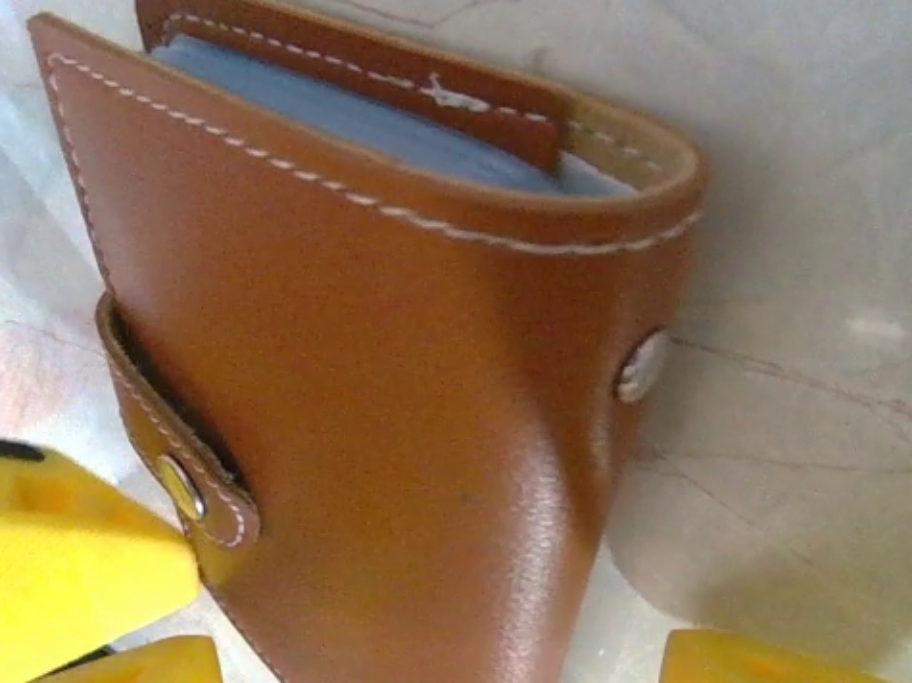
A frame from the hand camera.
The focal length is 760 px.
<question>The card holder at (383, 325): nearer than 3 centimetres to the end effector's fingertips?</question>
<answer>no</answer>
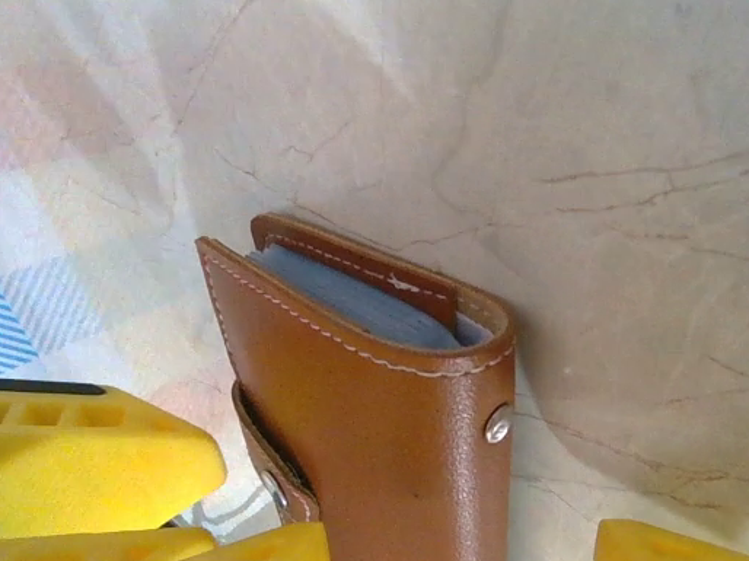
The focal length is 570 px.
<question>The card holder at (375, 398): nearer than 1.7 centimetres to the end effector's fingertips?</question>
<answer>no</answer>
